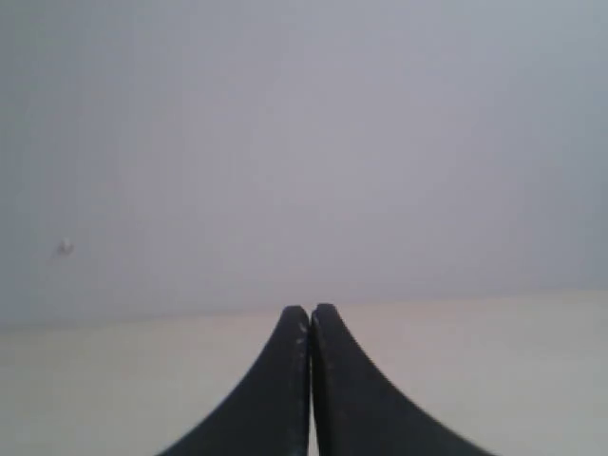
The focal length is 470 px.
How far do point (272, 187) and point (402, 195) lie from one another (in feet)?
0.596

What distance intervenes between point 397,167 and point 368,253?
0.132 meters

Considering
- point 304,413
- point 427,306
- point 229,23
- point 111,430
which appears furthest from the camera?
point 427,306

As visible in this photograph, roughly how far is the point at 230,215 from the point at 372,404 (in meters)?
0.617

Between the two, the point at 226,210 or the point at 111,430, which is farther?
the point at 226,210

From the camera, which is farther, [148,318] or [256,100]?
[148,318]

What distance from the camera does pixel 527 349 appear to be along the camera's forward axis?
1.813ft

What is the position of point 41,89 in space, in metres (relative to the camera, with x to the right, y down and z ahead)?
(-0.361, -0.166, 0.654)

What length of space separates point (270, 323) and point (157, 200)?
9.55 inches

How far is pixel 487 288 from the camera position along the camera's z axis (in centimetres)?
67.9

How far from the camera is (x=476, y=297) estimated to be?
0.684 metres

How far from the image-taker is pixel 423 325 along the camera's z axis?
0.626m

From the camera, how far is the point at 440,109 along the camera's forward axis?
0.609 meters

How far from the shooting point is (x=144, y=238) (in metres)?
0.705

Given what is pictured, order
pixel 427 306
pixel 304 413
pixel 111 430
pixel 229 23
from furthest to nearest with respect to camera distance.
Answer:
pixel 427 306 → pixel 229 23 → pixel 111 430 → pixel 304 413

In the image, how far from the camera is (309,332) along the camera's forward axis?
101 millimetres

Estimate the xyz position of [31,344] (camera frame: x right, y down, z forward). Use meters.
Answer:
(-0.399, 0.198, 0.697)

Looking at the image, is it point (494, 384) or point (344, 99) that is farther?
point (344, 99)

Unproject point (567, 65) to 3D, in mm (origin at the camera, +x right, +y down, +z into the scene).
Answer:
(324, -177, 578)

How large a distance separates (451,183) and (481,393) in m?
0.270

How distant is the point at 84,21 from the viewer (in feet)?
2.033

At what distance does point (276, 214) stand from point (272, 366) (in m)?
0.587

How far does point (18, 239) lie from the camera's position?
731mm
